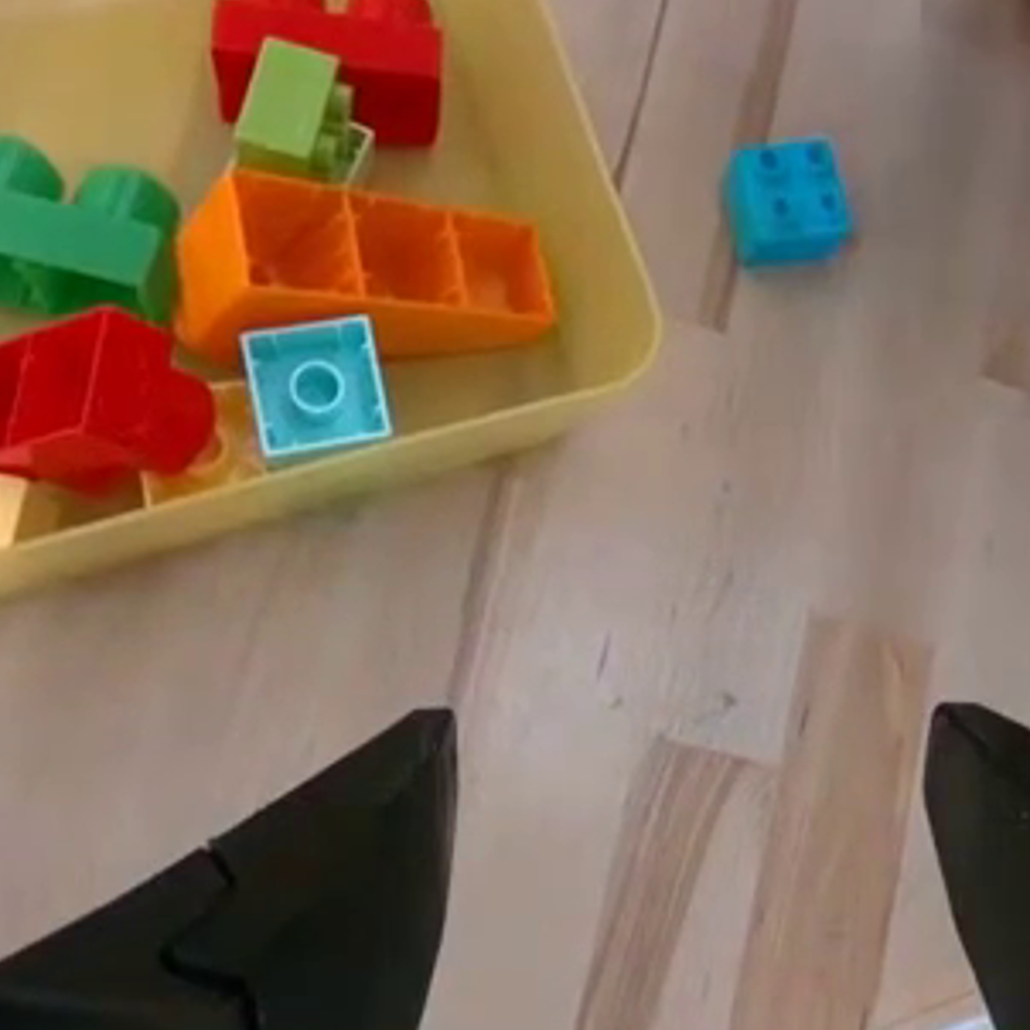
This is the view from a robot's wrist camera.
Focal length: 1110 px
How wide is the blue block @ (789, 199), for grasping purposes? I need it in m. It's about 0.039 m across.
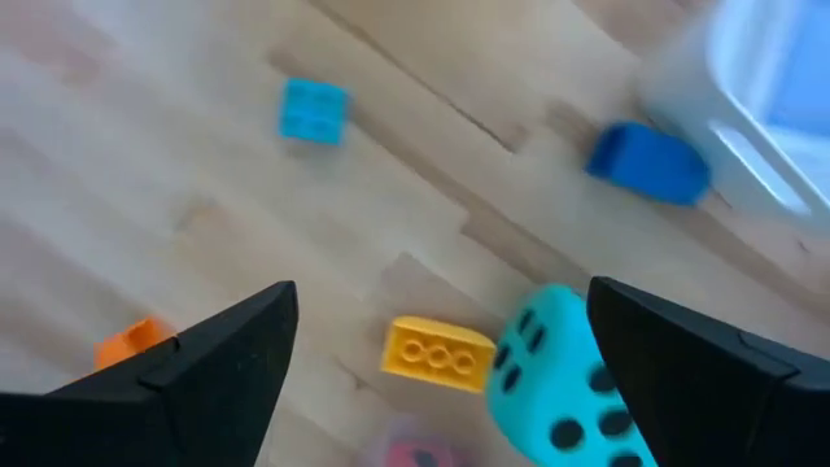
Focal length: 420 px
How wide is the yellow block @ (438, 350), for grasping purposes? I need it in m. It's about 0.037 m across.
